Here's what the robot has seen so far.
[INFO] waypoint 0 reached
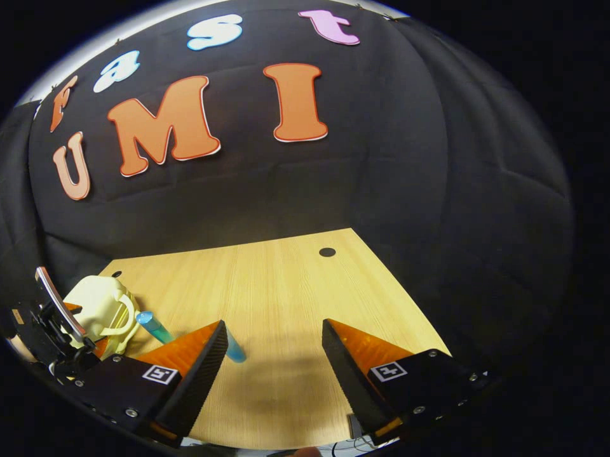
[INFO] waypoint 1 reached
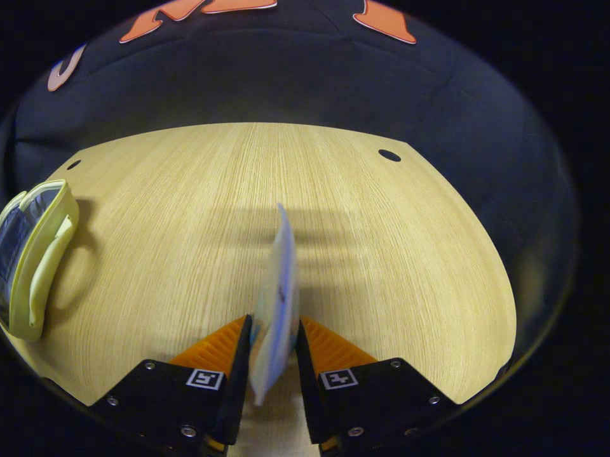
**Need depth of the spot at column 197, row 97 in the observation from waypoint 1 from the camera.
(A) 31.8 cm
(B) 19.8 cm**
(A) 31.8 cm

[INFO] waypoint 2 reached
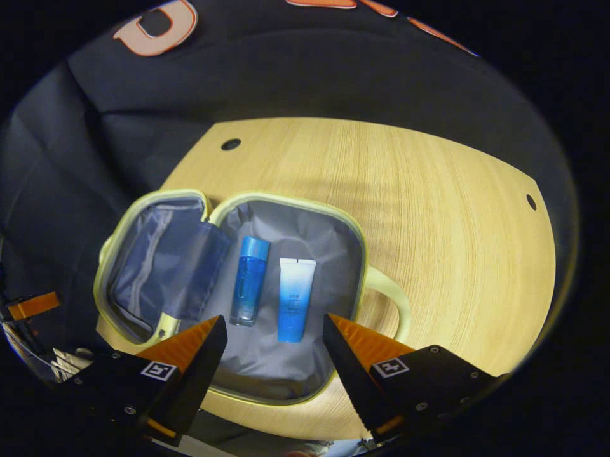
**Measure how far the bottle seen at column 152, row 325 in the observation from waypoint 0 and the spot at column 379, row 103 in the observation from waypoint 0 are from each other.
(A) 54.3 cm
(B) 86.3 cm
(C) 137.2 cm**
(B) 86.3 cm

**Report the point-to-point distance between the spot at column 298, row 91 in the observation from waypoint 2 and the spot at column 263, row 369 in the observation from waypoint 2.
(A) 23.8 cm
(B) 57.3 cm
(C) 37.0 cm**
(B) 57.3 cm

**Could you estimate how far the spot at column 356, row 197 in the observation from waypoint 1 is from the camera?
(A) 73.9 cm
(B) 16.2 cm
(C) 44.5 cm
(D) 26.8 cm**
(D) 26.8 cm

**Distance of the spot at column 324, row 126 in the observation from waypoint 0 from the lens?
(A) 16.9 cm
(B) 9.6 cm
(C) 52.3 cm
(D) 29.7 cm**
(C) 52.3 cm

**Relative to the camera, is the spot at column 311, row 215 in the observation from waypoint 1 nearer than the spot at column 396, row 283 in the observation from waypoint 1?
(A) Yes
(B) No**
(B) No

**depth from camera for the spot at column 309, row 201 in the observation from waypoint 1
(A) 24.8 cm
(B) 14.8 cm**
(A) 24.8 cm

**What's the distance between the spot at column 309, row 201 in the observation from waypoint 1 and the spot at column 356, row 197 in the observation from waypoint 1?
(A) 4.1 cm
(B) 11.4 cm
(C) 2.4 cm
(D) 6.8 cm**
(D) 6.8 cm

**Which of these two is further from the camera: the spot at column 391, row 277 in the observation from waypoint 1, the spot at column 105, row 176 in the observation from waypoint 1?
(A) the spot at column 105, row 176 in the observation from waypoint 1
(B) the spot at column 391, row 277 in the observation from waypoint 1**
(A) the spot at column 105, row 176 in the observation from waypoint 1

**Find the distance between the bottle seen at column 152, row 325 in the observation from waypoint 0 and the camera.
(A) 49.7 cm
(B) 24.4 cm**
(B) 24.4 cm

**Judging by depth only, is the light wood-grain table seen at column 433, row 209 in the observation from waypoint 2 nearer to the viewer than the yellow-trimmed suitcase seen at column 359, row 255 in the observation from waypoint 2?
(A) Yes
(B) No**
(B) No

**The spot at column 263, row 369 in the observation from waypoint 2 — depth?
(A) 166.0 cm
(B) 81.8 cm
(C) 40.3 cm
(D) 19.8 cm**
(D) 19.8 cm

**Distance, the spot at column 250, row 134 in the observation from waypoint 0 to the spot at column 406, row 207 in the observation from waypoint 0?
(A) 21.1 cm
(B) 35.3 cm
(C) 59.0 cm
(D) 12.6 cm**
(C) 59.0 cm

